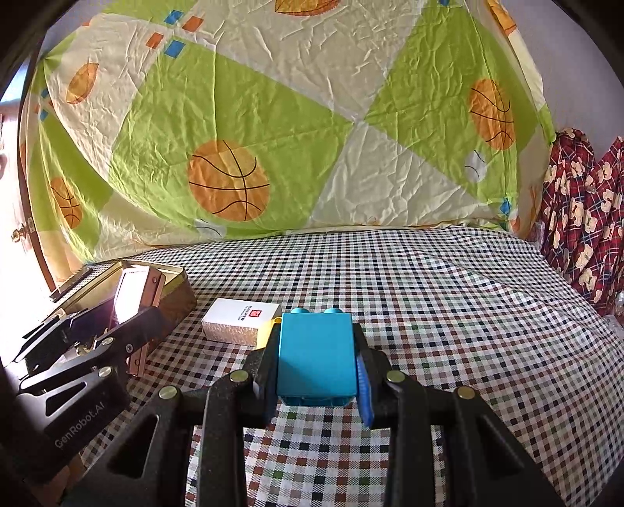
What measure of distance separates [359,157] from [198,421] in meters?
0.410

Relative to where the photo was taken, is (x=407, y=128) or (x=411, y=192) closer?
(x=407, y=128)

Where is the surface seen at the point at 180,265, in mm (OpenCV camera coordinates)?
(-250, -7, 397)

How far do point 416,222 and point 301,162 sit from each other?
0.796ft

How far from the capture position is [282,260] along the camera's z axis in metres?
0.378

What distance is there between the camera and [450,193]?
396 millimetres

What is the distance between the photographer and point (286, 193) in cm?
40.1

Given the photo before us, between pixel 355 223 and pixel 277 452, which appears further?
pixel 355 223

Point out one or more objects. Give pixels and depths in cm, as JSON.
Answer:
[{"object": "checked cloth", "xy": [449, 312], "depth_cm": 23.3}, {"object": "white box", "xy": [240, 321], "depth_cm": 21.5}, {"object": "blue brick", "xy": [317, 355], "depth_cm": 9.0}]

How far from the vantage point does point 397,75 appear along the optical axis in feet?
0.976

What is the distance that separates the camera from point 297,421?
14.7 centimetres

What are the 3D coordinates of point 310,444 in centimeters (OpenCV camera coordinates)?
(-0.3, 11.9, 13.0)

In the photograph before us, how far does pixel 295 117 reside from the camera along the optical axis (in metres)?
0.338

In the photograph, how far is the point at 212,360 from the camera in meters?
0.204

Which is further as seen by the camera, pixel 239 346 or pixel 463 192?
pixel 463 192

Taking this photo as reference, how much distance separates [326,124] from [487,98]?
349 millimetres

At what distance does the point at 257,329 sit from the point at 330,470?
0.135 m

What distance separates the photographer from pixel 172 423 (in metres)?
0.051
